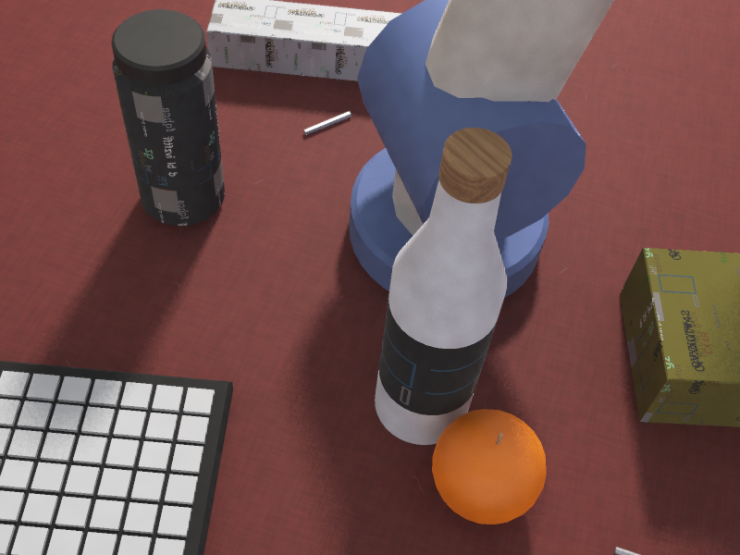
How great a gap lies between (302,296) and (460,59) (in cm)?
20.4

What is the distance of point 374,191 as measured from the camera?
0.644m

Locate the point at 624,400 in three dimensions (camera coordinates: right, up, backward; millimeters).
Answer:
(166, -80, -599)

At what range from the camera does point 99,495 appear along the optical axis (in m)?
0.524

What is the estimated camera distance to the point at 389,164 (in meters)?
0.660

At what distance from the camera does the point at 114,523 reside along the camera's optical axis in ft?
1.686

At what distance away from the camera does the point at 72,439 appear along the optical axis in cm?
54.1

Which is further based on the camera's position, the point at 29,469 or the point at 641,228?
the point at 641,228

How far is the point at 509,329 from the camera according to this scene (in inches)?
24.62

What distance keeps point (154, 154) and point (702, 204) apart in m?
0.409

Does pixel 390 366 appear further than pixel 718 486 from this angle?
No

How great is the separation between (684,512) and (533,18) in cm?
30.6

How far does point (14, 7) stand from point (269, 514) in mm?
507

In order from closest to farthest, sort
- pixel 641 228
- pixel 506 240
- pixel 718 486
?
1. pixel 718 486
2. pixel 506 240
3. pixel 641 228

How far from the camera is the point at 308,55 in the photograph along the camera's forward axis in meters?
0.740

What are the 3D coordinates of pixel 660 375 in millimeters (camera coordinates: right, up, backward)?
(176, -59, -556)

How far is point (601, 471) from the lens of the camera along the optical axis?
0.569 m

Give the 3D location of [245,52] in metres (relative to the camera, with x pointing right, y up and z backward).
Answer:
(-0.100, 0.182, -0.742)

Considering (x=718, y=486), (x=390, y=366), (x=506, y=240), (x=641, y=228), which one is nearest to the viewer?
(x=390, y=366)

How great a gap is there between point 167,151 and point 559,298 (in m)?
0.284

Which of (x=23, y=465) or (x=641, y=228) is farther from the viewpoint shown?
(x=641, y=228)

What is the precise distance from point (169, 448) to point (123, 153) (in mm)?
259

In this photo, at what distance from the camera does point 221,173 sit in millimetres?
648
